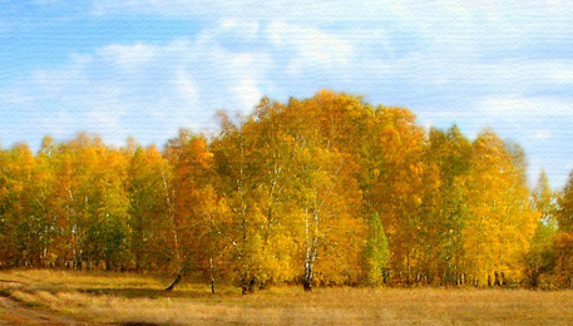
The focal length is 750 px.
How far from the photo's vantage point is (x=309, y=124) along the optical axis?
49266 millimetres

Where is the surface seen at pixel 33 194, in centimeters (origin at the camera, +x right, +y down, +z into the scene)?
(-2629, 339, 8007)

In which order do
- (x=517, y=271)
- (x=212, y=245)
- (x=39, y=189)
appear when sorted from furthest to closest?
(x=39, y=189) > (x=517, y=271) > (x=212, y=245)

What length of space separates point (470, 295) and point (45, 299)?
25880 millimetres

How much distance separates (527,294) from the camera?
4527 cm

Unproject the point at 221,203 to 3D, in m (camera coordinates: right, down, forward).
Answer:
(-3.87, 2.48, 45.47)

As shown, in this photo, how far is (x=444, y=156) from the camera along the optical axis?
56.5 metres

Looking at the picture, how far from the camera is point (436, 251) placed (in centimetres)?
5512

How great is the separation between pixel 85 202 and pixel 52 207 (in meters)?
4.22

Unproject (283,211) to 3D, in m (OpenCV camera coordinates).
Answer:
(-0.10, 3.03, 46.73)

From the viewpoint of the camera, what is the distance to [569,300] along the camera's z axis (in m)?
39.4

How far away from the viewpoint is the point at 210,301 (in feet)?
141

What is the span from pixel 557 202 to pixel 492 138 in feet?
38.5

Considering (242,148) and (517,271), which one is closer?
(242,148)

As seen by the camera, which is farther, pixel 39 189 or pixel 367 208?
pixel 39 189

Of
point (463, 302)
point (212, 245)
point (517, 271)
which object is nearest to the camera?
point (463, 302)

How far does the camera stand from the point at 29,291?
52.1 metres

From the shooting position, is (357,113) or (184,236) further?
(357,113)

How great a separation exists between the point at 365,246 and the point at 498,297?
36.5ft

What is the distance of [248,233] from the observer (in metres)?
45.3

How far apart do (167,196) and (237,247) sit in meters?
12.0

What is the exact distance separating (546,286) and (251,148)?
2472 cm

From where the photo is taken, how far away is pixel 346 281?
5415cm
